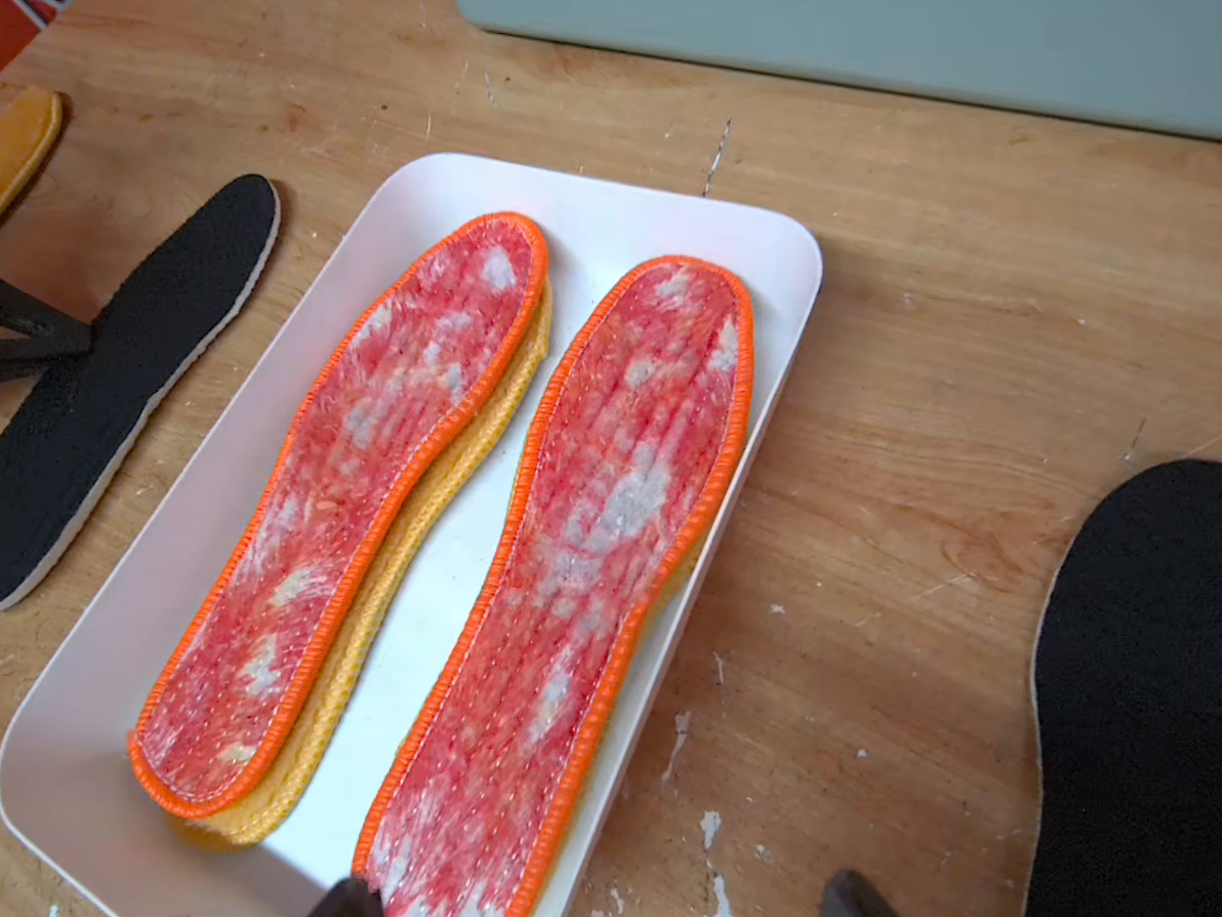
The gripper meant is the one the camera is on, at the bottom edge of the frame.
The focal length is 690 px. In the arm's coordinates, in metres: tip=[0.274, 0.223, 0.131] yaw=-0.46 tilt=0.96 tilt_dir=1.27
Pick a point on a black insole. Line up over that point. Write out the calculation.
Black insole: at (19, 510)
Going straight down, the gripper lands at: (685, 908)
Offset right in the picture ≈ -0.292 m
Offset up in the picture ≈ 0.143 m
Picture right, in the arm's axes = (cos(yaw), sin(yaw)) = (cos(-0.46), sin(-0.46)) = (0.896, -0.444)
Picture up, in the arm's axes = (-sin(yaw), cos(yaw)) = (0.444, 0.896)
Move = offset right × picture right + offset up × picture up = -0.292 × (0.896, -0.444) + 0.143 × (0.444, 0.896) = (-0.198, 0.258) m
New position = tip + move = (0.274, 0.223) + (-0.198, 0.258) = (0.076, 0.481) m
Distance to move = √((-0.198)² + 0.258²) = 0.325 m
Lined up to begin with (within 0.02 m)? 0.325 ≥ 0.02, so no
